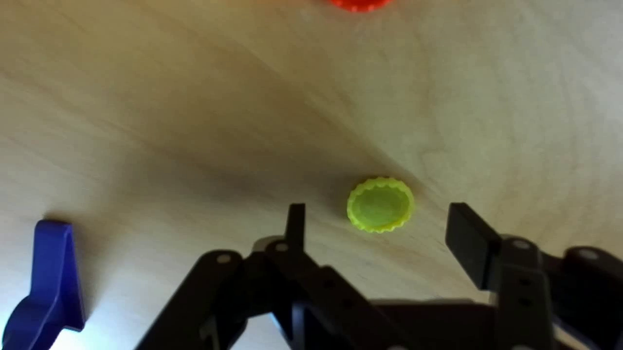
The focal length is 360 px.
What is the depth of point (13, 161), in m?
0.16
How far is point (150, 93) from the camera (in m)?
0.14
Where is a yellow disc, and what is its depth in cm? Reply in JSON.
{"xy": [381, 202], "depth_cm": 16.8}
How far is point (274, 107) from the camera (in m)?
0.14
